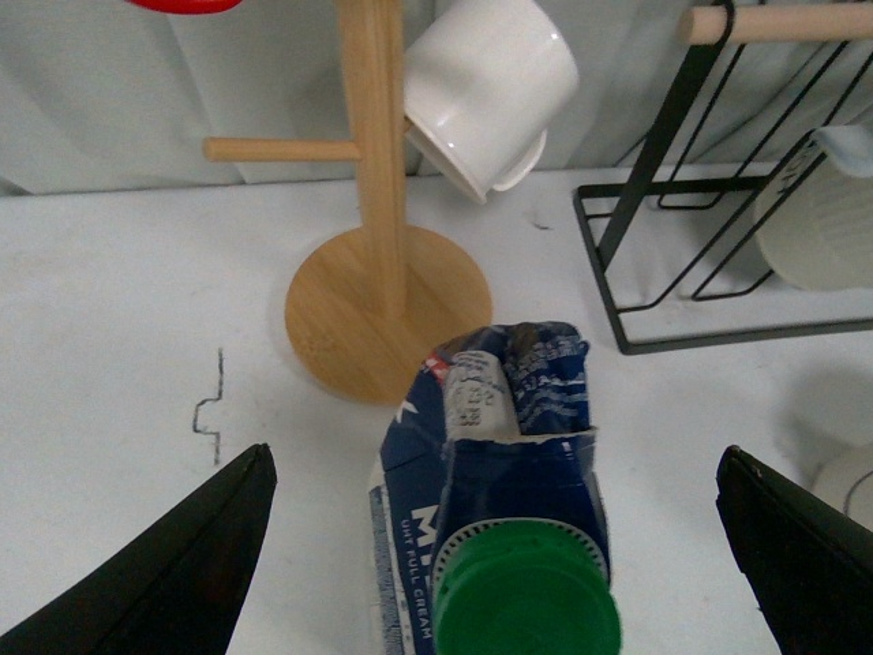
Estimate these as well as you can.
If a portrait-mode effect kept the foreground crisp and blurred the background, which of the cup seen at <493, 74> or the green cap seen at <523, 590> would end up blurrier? the cup
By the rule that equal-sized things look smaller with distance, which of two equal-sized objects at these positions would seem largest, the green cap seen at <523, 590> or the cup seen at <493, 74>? the green cap
